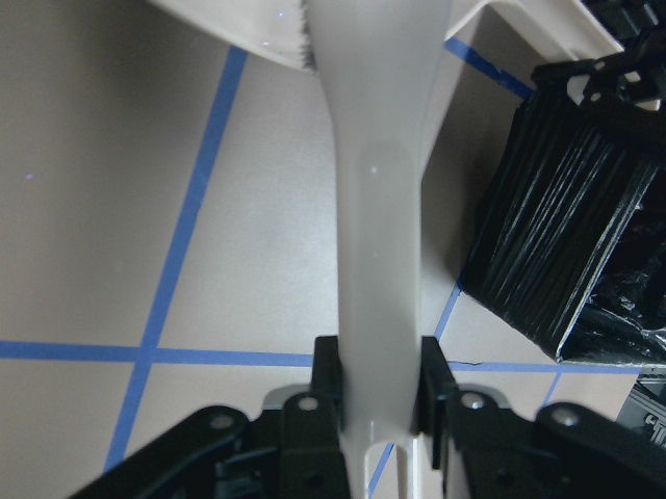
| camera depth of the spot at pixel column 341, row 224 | 14.0 centimeters. |
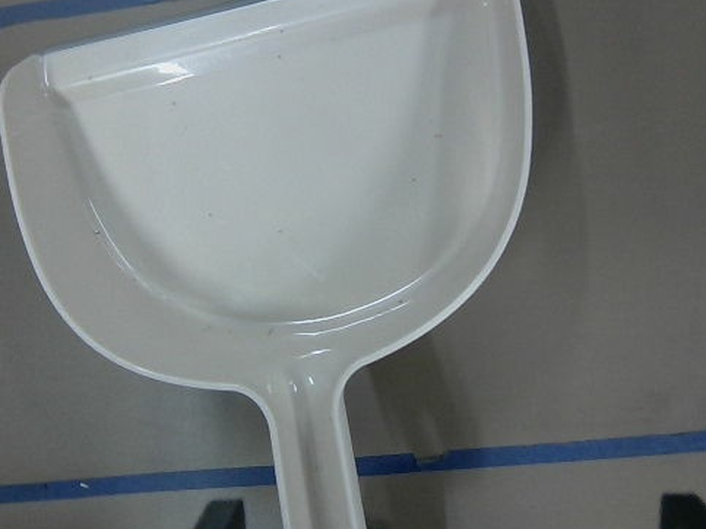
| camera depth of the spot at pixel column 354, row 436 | 33.4 centimeters. |
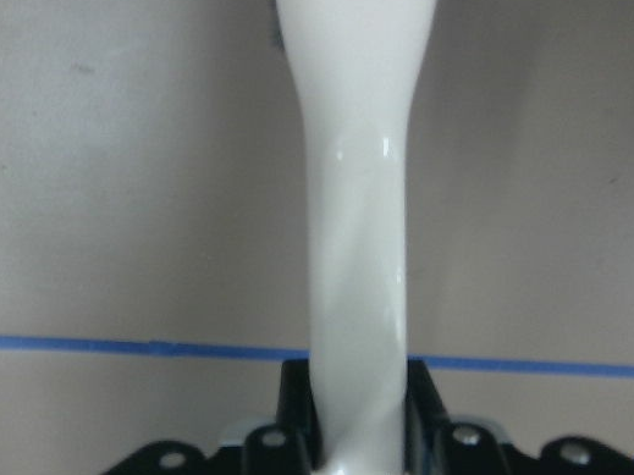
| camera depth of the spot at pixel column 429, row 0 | 14.1 centimeters. |
